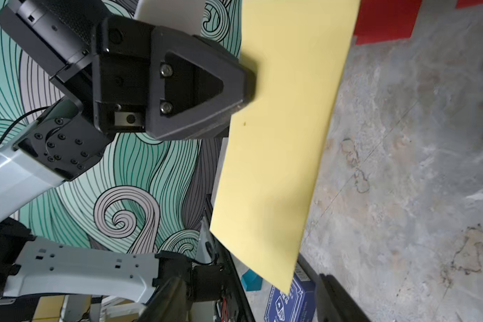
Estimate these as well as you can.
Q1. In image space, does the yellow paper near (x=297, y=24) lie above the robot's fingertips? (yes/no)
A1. Yes.

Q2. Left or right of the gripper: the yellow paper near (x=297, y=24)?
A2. I'm going with right.

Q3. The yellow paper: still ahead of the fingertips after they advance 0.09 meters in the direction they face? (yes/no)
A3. No

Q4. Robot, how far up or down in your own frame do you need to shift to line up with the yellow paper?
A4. I'd say 0.089 meters up.

